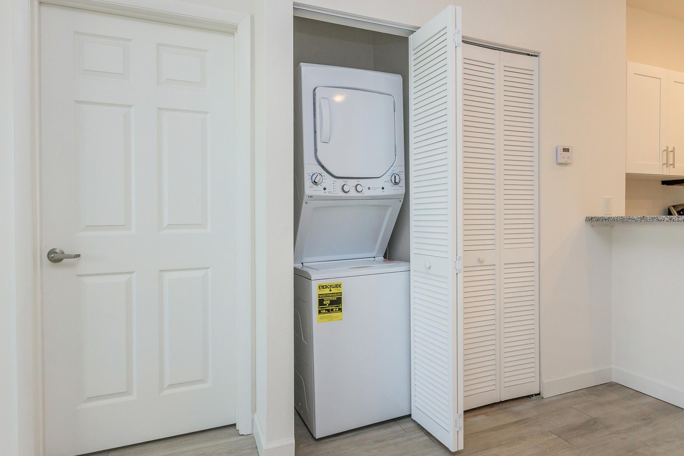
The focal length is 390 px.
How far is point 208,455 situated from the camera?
1.80 m

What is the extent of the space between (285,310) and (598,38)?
2.61 m

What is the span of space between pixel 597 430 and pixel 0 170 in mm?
3035

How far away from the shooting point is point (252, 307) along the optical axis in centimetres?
200

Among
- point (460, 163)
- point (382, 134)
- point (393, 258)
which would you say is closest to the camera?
point (460, 163)

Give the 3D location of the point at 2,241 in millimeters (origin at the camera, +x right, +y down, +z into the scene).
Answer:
(-1407, 55, 1595)

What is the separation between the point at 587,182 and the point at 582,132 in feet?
1.04

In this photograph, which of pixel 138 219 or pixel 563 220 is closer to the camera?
pixel 138 219

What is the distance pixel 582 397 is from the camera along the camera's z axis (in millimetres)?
2412

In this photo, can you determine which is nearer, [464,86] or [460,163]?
[460,163]

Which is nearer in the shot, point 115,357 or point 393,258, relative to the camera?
point 115,357

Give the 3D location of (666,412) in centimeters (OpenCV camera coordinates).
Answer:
(182, 104, 222)

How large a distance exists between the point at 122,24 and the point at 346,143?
3.90 ft

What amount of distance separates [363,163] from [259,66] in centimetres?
70

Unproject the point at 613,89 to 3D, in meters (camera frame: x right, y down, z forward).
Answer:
(1.79, -0.91, 2.61)

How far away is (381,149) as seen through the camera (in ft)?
7.08

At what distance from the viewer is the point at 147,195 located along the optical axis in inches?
73.9

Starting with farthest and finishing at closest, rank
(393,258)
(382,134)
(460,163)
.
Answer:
(393,258), (382,134), (460,163)

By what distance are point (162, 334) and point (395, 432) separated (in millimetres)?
1283

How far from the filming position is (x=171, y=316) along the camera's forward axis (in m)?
1.94

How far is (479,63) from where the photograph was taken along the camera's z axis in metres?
2.20

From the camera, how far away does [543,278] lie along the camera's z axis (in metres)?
2.40

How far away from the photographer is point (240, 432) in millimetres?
1976
